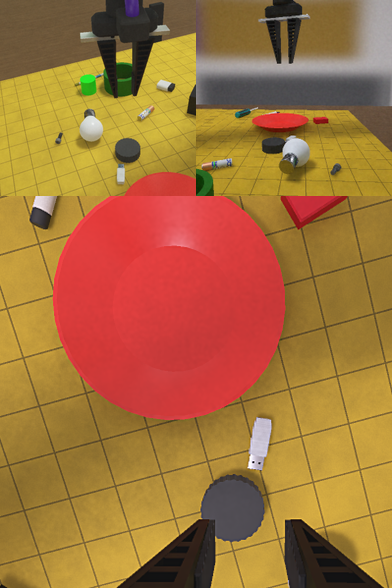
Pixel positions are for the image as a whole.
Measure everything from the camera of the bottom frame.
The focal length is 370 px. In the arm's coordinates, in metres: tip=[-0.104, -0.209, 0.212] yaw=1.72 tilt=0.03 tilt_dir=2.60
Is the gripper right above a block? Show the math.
Block: at (309, 204)
Going straight down, the gripper lands at: (245, 447)
Offset right in the picture ≈ 0.049 m
Offset up in the picture ≈ 0.185 m
Picture right, in the arm's axes = (cos(yaw), sin(yaw)) = (cos(1.72), sin(1.72)) = (-0.149, 0.989)
Picture up, in the arm's axes = (-sin(yaw), cos(yaw)) = (-0.989, -0.149)
Move = offset right * picture right + offset up * picture up = 0.049 * (-0.149, 0.989) + 0.185 * (-0.989, -0.149) = (-0.190, 0.021) m
Target = tip + move = (-0.104, -0.209) + (-0.190, 0.021) = (-0.294, -0.188) m
Distance to move = sqrt((-0.190)^2 + 0.021^2) = 0.191 m
Lined up (within 0.02 m)? 0.191 >= 0.02, so no
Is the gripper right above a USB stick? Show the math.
USB stick: at (259, 442)
Going straight down, the gripper lands at: (245, 447)
Offset right in the picture ≈ 0.012 m
Offset up in the picture ≈ 0.005 m
Picture right, in the arm's axes = (cos(yaw), sin(yaw)) = (cos(1.72), sin(1.72)) = (-0.149, 0.989)
Picture up, in the arm's axes = (-sin(yaw), cos(yaw)) = (-0.989, -0.149)
Move = offset right * picture right + offset up * picture up = 0.012 * (-0.149, 0.989) + 0.005 * (-0.989, -0.149) = (-0.007, 0.011) m
Target = tip + move = (-0.104, -0.209) + (-0.007, 0.011) = (-0.111, -0.198) m
Distance to move = sqrt((-0.007)^2 + 0.011^2) = 0.013 m
Lined up (within 0.02 m)? 0.013 < 0.02, so yes
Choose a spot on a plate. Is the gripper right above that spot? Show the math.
Plate: at (169, 301)
Going straight down, the gripper lands at: (245, 447)
Offset right in the picture ≈ -0.059 m
Offset up in the picture ≈ 0.118 m
Picture right, in the arm's axes = (cos(yaw), sin(yaw)) = (cos(1.72), sin(1.72)) = (-0.149, 0.989)
Picture up, in the arm's axes = (-sin(yaw), cos(yaw)) = (-0.989, -0.149)
Move = offset right * picture right + offset up * picture up = -0.059 * (-0.149, 0.989) + 0.118 * (-0.989, -0.149) = (-0.108, -0.076) m
Target = tip + move = (-0.104, -0.209) + (-0.108, -0.076) = (-0.212, -0.285) m
Distance to move = sqrt((-0.108)^2 + (-0.076)^2) = 0.132 m
Lined up (within 0.02 m)? 0.132 >= 0.02, so no
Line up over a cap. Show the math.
Cap: at (233, 507)
Going straight down, the gripper lands at: (245, 447)
Offset right in the picture ≈ -0.010 m
Offset up in the picture ≈ -0.046 m
Picture right, in the arm's axes = (cos(yaw), sin(yaw)) = (cos(1.72), sin(1.72)) = (-0.149, 0.989)
Picture up, in the arm's axes = (-sin(yaw), cos(yaw)) = (-0.989, -0.149)
Move = offset right * picture right + offset up * picture up = -0.010 * (-0.149, 0.989) + (-0.046) * (-0.989, -0.149) = (0.047, -0.003) m
Target = tip + move = (-0.104, -0.209) + (0.047, -0.003) = (-0.057, -0.212) m
Distance to move = sqrt(0.047^2 + (-0.003)^2) = 0.047 m
Lined up before the move (within 0.02 m)? 0.047 >= 0.02, so no
